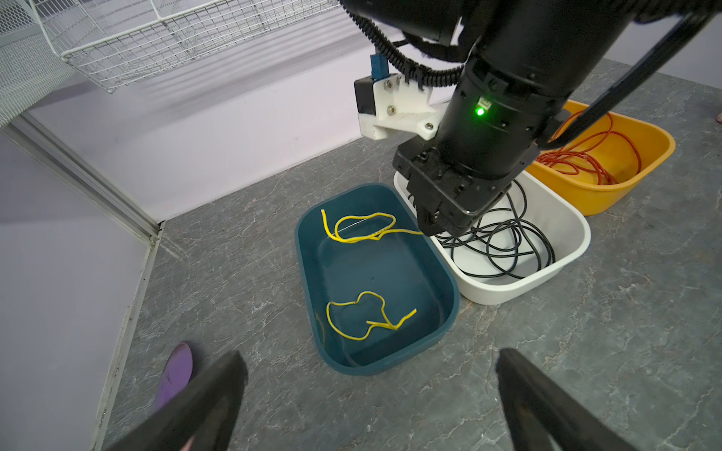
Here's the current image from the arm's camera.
| the teal bin at (x=397, y=267) distance from fingertips | 28.5 centimeters |
| the white bin at (x=552, y=213) left-right offset from the jaws | right 24.2 centimeters |
| fingertip-to-yellow bin at (x=592, y=198) distance | 38.3 centimeters |
| the white bin at (x=552, y=213) depth along approach from the jaw tips | 23.0 centimeters |
